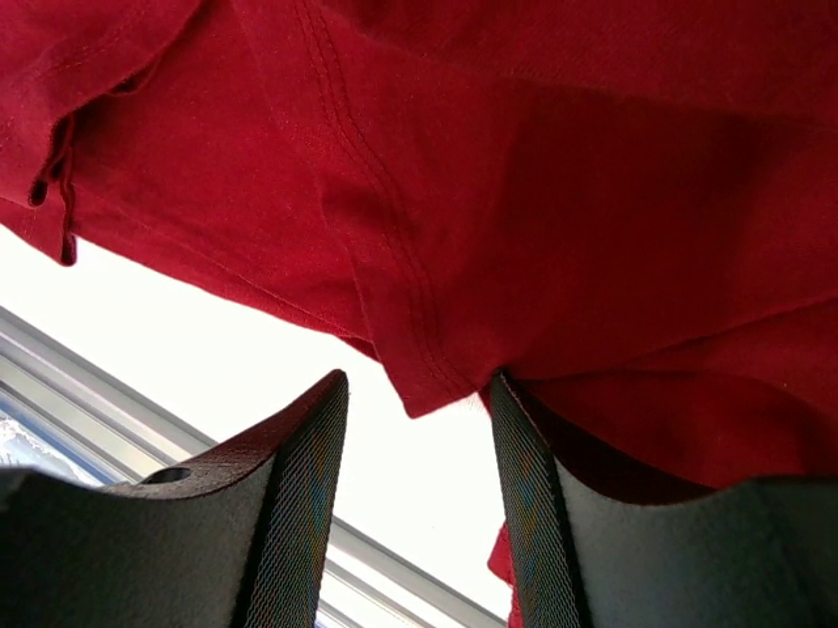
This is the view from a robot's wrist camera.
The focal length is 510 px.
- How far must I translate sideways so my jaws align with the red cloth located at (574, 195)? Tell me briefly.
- From here, 0.036m to the right.
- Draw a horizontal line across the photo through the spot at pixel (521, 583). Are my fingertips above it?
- Yes.
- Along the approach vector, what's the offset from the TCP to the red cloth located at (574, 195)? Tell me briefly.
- Still 0.017m.
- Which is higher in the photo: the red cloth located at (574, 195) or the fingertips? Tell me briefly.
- The red cloth located at (574, 195) is higher in the photo.
